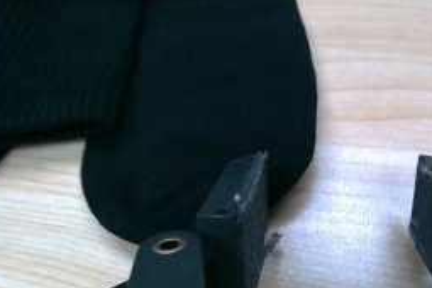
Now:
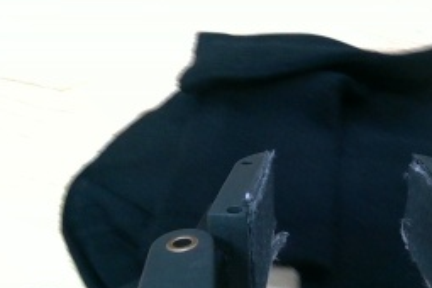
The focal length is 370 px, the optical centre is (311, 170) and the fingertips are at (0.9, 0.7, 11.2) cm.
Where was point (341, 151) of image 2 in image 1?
[142, 22]
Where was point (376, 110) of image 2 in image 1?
out of view
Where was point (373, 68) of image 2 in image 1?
out of view
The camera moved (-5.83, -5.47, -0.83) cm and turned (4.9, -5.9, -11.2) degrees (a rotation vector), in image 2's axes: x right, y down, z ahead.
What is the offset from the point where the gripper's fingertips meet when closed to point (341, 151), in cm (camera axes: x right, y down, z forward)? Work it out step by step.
Match in image 1: (142, 22)
Lens distortion: small
With the camera's turn undone = (142, 22) rotated by (-4.9, 5.9, 11.2) degrees = (217, 38)
Disparity in x = 217 - 341 = -124 px
Pixels from centre = 217 - 311 = -94 px
Depth = (focal length * move right - pixels from centre * move ahead) / disparity = (370 * (-5.83) - (-94) * (-0.83)) / (-124) = (-2157.1 - 78.02) / (-124) = -2235.12 / (-124) = 18.0 cm
Right of the camera = (x - centre x) * depth / focal length = (341 - 311) * 18.0 / 370 = 1.5 cm
Down from the camera = (y - centre y) * depth / focal length = (151 - 170) * 18.0 / 370 = -0.9 cm
Offset = (right, down, depth) - fingertips = (1.5, -0.9, 18.0) - (0.9, 0.7, 11.2) = (0.6, -1.6, 6.8) cm
Between the fingers? no
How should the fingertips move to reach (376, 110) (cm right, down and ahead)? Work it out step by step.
Match in image 1: out of view, so can't triangulate
Depth by eye ~ 19.6 cm
Right of the camera = (x - centre x) * depth / focal length = (376 - 311) * 19.6 / 370 = 3.4 cm
Down from the camera = (y - centre y) * depth / focal length = (110 - 170) * 19.6 / 370 = -3.2 cm
Offset = (right, down, depth) - fingertips = (3.4, -3.2, 19.6) - (0.9, 0.7, 11.2) = (2.5, -3.9, 8.4) cm
Between the fingers? no
